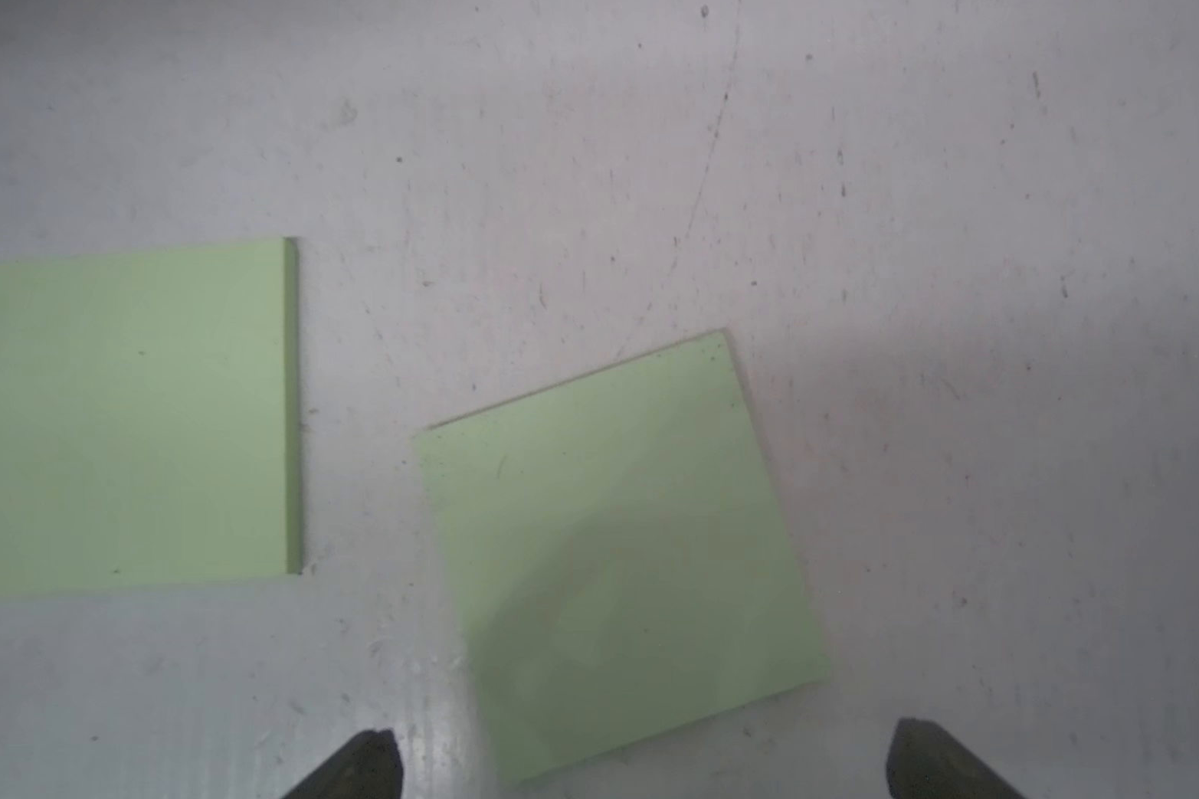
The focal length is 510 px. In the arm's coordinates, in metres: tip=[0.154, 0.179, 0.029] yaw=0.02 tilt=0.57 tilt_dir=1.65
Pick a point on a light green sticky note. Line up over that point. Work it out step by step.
Light green sticky note: at (136, 365)
Where the gripper would land: (621, 698)
Error right in the image ≈ -0.118 m
Error up in the image ≈ 0.071 m
Image right, in the arm's axes = (cos(yaw), sin(yaw)) = (cos(0.02), sin(0.02)) = (1.000, 0.020)
Image up, in the arm's axes = (-sin(yaw), cos(yaw)) = (-0.020, 1.000)
Move = error right × image right + error up × image up = -0.118 × (1.000, 0.020) + 0.071 × (-0.020, 1.000) = (-0.119, 0.069) m
Goal = tip + move = (0.154, 0.179) + (-0.119, 0.069) = (0.035, 0.248) m
Length of the move = √((-0.119)² + 0.069²) = 0.138 m
Already lined up (within 0.02 m)? 0.138 ≥ 0.02, so no
